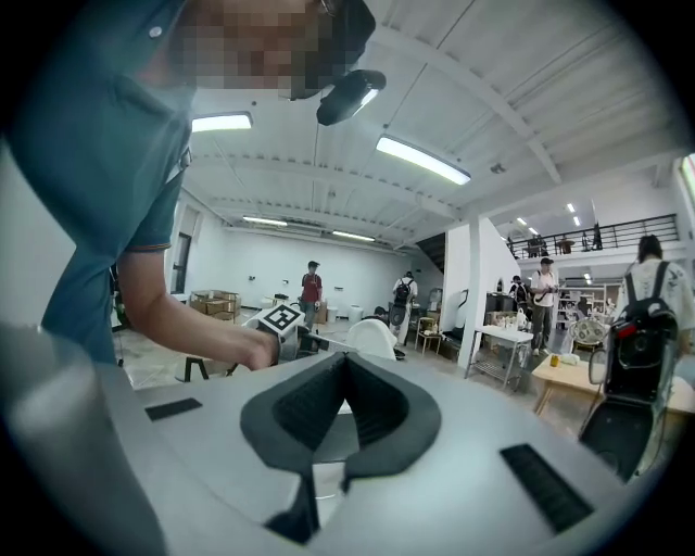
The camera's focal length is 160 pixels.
**Question:** How far away does point (297, 256) sit from the point where this was shot, in centimeters?
**Answer:** about 484 cm

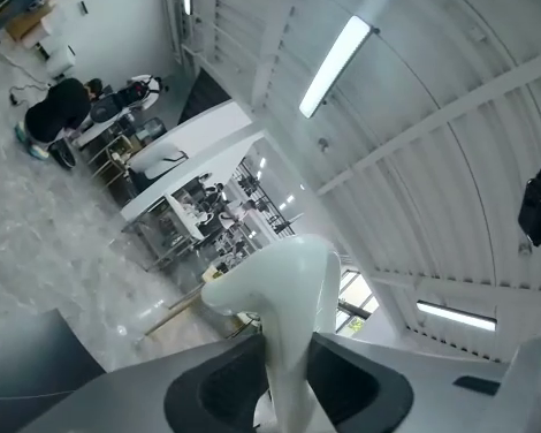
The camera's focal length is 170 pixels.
**Question:** How far away does point (357, 316) sit from the point where this was shot, in centimeters?
**Answer:** about 459 cm

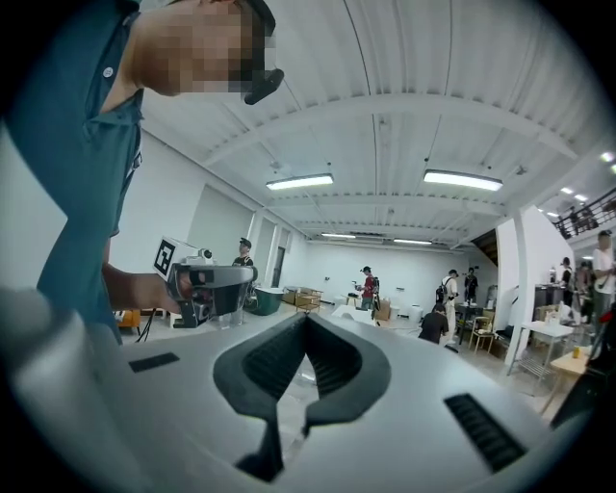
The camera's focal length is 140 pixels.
**Question:** How far away does point (287, 286) sit from the point where this was shot, in centimeters?
**Answer:** about 521 cm

